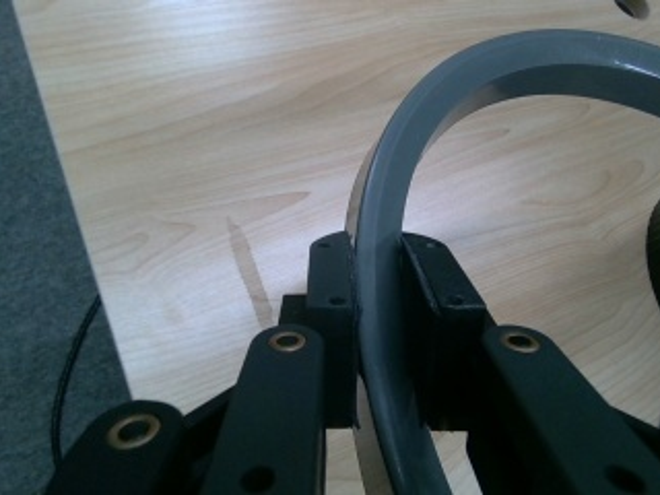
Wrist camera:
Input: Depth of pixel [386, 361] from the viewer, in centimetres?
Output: 8.7 cm
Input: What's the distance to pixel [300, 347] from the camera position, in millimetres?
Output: 71 mm
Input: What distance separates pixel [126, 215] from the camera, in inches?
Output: 9.7 in
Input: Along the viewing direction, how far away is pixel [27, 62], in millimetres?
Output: 964 mm
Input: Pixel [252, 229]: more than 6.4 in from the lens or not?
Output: yes
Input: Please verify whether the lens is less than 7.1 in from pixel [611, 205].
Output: no
